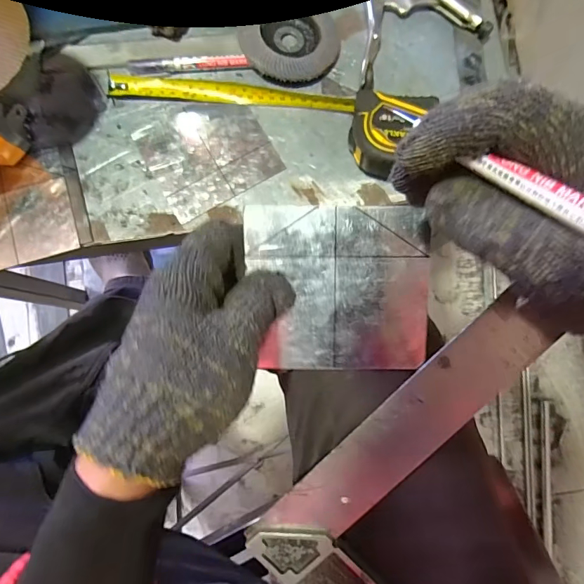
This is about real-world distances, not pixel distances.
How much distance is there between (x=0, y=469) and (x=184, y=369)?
0.274 meters

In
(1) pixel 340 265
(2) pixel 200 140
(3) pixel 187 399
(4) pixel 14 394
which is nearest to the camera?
(3) pixel 187 399

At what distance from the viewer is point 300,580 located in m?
0.268

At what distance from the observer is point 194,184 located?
37.2 cm

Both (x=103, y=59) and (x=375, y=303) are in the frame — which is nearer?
(x=375, y=303)

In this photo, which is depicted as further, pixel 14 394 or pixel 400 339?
pixel 14 394

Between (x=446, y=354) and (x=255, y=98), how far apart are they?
287 millimetres

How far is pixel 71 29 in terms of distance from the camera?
1.272ft

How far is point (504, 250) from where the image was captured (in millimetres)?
170

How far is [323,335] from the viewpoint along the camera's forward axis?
0.252 meters

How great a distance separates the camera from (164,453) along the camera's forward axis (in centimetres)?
18.3

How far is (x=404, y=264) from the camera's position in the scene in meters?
0.243

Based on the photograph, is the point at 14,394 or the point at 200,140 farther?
the point at 14,394

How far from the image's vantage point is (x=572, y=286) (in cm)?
15.8

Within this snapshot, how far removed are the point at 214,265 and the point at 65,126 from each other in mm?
275

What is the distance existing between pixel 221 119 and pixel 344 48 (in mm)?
143

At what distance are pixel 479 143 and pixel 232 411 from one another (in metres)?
0.161

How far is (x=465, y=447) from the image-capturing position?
0.898 ft

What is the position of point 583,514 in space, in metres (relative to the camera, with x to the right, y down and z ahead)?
(0.608, 0.464, 0.844)

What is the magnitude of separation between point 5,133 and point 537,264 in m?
0.398

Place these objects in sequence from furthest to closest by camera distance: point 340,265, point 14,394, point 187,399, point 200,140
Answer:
point 14,394
point 200,140
point 340,265
point 187,399

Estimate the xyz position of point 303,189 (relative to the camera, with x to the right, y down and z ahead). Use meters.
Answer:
(0.011, -0.094, 0.372)

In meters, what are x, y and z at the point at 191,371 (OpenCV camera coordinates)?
(-0.047, 0.037, 0.187)
